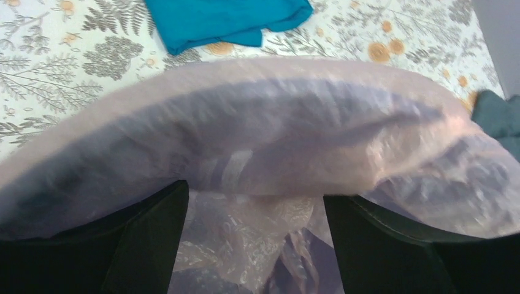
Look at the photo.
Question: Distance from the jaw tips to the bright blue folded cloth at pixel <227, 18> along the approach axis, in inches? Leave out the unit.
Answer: 11.5

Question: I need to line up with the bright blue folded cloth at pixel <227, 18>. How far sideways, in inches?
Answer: left 1.8

